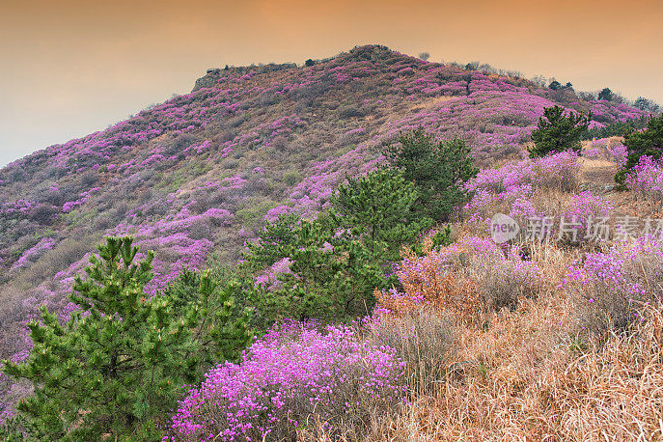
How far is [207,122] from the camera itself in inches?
1257

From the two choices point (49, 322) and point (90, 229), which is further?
point (90, 229)

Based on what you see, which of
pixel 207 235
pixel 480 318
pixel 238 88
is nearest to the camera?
pixel 480 318

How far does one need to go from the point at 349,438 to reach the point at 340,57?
4394cm

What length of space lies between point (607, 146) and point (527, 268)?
12869 millimetres

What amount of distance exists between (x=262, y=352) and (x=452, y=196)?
23.1ft

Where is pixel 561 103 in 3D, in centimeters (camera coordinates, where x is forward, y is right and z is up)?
(2760, 1850, 948)

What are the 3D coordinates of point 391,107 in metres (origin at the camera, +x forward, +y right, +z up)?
(27.70, 4.88, 9.41)

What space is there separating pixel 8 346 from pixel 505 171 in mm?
16192

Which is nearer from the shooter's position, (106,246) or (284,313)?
(106,246)

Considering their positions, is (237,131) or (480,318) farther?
(237,131)

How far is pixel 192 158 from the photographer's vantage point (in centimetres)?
2597

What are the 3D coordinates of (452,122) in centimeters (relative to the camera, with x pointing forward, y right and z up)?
(2058, 732, 606)

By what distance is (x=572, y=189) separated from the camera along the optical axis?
9089mm

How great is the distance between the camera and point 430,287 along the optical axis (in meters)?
5.10

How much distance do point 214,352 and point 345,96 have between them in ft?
104

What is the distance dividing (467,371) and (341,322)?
7.14 feet

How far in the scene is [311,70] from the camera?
3855cm

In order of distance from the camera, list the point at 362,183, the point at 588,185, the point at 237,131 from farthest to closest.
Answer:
1. the point at 237,131
2. the point at 588,185
3. the point at 362,183

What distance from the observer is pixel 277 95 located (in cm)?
3344

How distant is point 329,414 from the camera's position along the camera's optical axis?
2906 millimetres

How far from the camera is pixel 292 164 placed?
2216 cm

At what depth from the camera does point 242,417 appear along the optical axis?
2865mm
